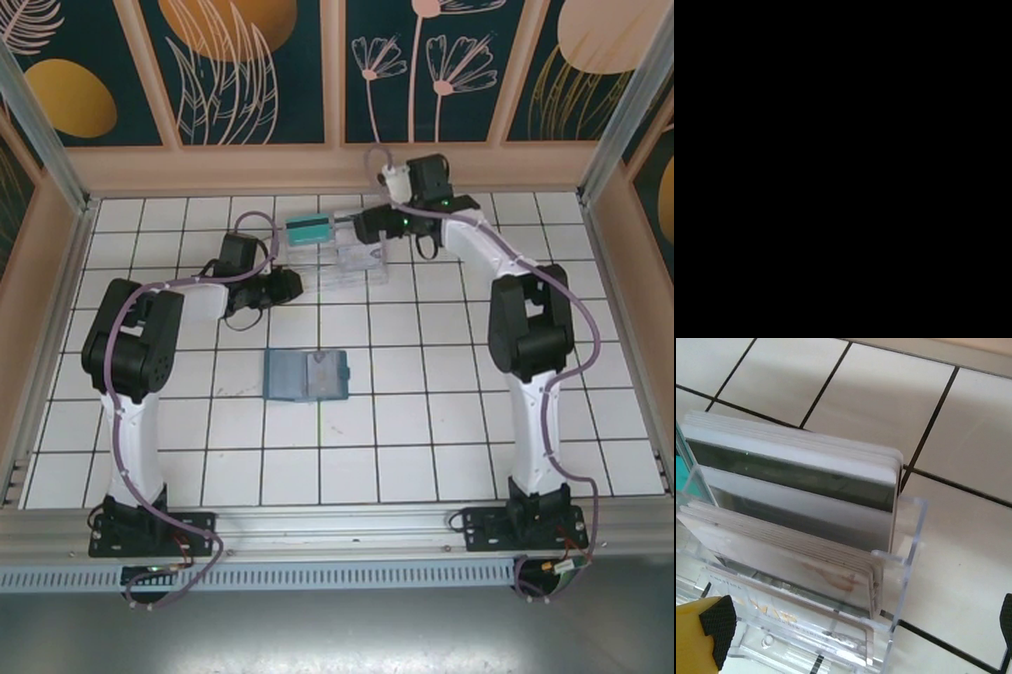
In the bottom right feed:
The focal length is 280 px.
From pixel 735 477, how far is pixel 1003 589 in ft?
0.540

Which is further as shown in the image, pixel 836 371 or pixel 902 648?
pixel 836 371

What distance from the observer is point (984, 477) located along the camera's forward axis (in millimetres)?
188

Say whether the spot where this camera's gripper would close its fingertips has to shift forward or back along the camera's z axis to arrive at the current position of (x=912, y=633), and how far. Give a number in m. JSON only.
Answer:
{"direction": "forward", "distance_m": 0.077}

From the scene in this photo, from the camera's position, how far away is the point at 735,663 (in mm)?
189

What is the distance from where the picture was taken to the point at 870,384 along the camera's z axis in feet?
0.772

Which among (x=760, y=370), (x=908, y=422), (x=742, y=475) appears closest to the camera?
(x=742, y=475)

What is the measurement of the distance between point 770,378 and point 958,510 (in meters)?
0.207

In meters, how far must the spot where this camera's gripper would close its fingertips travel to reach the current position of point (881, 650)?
0.097

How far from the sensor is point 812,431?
0.234 metres

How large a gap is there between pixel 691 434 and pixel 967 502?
0.542ft

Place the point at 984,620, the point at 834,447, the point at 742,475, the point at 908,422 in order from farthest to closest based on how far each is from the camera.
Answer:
the point at 908,422 > the point at 984,620 > the point at 742,475 > the point at 834,447

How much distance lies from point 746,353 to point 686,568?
0.213 m

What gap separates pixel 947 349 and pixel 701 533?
23.3 cm

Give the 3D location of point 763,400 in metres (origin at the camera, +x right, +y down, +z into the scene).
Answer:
(-0.074, -0.096, 0.257)

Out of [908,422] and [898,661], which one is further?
[908,422]

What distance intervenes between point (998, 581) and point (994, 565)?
0.010 meters

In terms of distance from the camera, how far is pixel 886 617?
176mm

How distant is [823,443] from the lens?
9.3 cm

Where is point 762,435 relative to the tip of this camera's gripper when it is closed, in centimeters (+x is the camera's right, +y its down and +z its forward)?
(-3.6, -6.0, 0.6)

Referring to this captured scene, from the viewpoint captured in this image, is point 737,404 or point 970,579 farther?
point 737,404

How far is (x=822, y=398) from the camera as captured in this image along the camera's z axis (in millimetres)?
243

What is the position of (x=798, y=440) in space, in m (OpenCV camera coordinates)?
(-0.015, -0.022, 0.095)

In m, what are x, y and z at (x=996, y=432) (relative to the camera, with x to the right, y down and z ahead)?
(0.113, -0.054, 0.196)

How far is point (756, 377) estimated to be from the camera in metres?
0.268

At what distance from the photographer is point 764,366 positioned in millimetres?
270

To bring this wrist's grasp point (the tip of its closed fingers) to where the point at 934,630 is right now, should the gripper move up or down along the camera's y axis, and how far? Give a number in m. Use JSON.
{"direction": "down", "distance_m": 0.042}
